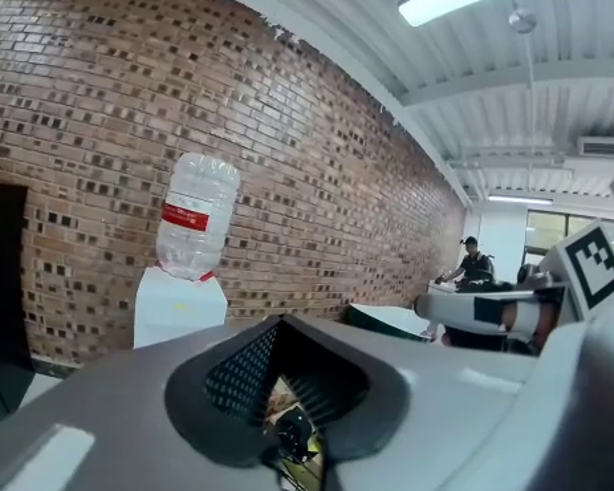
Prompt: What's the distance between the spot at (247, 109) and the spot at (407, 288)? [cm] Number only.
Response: 260.0

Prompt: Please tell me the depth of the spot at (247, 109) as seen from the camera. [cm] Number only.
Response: 91.2

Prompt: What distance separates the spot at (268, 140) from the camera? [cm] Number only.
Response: 102.7

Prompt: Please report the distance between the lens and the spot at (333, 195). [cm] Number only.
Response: 139.8

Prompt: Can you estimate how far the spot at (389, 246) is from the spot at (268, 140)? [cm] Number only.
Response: 153.9

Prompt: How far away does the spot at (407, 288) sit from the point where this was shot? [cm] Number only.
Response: 247.3

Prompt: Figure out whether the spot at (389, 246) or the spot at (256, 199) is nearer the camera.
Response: spot at (256, 199)

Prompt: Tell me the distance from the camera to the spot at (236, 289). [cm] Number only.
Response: 110.6

